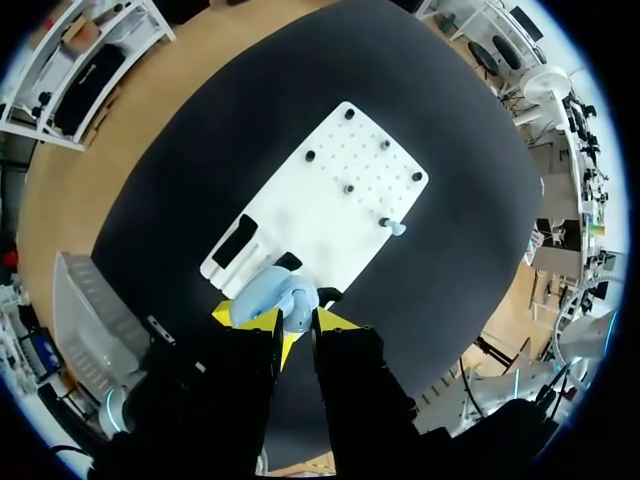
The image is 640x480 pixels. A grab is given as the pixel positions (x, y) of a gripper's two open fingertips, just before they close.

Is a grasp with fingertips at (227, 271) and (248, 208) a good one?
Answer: Yes

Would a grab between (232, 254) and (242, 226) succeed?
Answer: No

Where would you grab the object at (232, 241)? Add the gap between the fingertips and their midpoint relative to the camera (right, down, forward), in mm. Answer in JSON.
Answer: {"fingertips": [[225, 273], [253, 206]], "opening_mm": 88, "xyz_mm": [-79, 9, 239]}

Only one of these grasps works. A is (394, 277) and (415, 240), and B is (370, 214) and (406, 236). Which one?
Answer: B

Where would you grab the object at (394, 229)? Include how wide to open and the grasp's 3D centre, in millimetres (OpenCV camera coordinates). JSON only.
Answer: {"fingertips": [[379, 238], [395, 214]], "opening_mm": 36, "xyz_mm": [100, -9, 247]}

